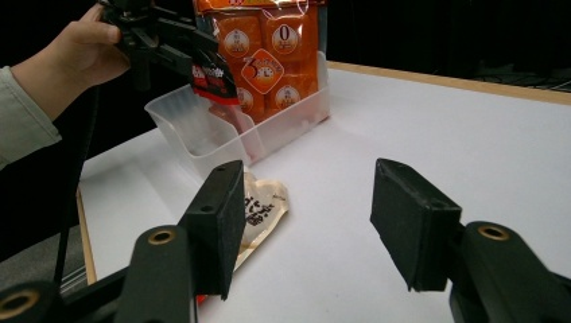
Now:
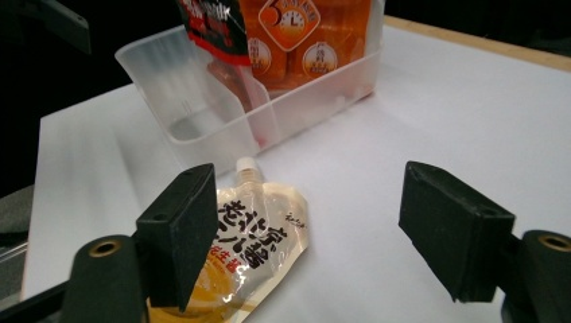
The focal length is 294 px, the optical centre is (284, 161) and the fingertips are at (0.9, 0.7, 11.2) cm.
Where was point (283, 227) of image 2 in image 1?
[271, 203]
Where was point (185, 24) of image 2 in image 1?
[190, 83]
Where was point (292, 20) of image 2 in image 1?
[265, 73]
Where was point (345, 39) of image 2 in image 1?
[303, 82]
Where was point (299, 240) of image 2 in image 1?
[282, 207]
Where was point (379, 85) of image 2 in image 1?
[332, 110]
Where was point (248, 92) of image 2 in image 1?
[239, 122]
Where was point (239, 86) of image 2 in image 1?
[233, 119]
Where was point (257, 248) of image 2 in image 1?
[255, 215]
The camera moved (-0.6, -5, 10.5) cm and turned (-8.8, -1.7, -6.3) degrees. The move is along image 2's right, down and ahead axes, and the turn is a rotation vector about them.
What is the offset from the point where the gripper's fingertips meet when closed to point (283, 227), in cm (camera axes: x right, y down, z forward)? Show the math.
In image 1: (271, 203)
Lens distortion: small
Without the rotation = (271, 203) rotated by (8.8, 1.7, 6.3) degrees = (278, 156)
Disparity in y = 156 - 227 = -71 px
Pixels from centre = 156 - 161 = -5 px
Depth = (focal length × move down - pixels from centre × move ahead) / disparity = (294 × (-5) - (-5) × 10.5) / (-71) = (-1470 - (-52.5)) / (-71) = -1417.5 / (-71) = 20.0 cm
Right of the camera = (x - centre x) × depth / focal length = (283 - 284) × 20.0 / 294 = -0.1 cm
Down from the camera = (y - centre y) × depth / focal length = (227 - 161) × 20.0 / 294 = 4.5 cm
From the fingertips = (right, down, depth) - fingertips = (-0.1, 4.5, 20.0) - (0.9, 0.7, 11.2) = (-1.0, 3.8, 8.8) cm
If I closed now, would that point be between the fingertips? no
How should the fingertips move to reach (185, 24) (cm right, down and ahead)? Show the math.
In image 1: (190, 83)
Lens distortion: small
Without the rotation = (190, 83) rotated by (8.8, 1.7, 6.3) degrees = (207, 23)
Disparity in x = 207 - 185 = 22 px
Pixels from centre = 207 - 284 = -77 px
Depth = (focal length × move right - pixels from centre × move ahead) / disparity = (294 × (-0.6) - (-77) × 10.5) / 22 = (-176.4 - (-808.5)) / 22 = 632.1 / 22 = 28.7 cm
Right of the camera ≈ -9.8 cm
Down from the camera ≈ -13.5 cm
From the fingertips = (right, down, depth) - fingertips = (-9.8, -13.5, 28.7) - (0.9, 0.7, 11.2) = (-10.7, -14.2, 17.5) cm
If I closed now, would that point be between the fingertips? no
